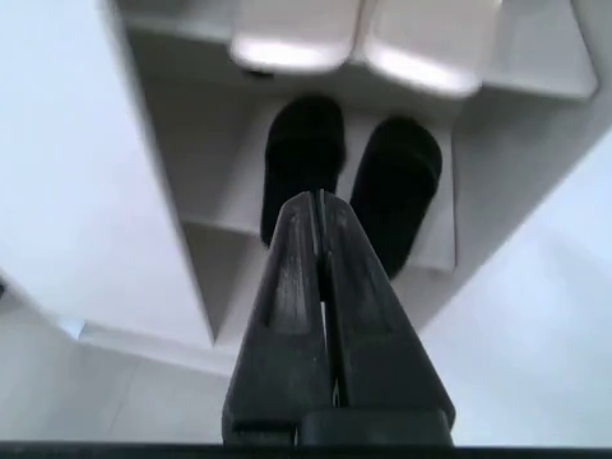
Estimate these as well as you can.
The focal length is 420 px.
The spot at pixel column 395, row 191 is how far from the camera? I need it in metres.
roughly 0.416 metres
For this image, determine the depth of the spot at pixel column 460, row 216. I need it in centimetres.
roughly 44.2 centimetres
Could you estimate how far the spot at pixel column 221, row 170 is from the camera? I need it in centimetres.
roughly 46.7 centimetres
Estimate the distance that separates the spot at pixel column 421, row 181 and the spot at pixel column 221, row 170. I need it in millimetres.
roughly 216 millimetres
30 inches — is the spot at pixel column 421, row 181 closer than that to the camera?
yes
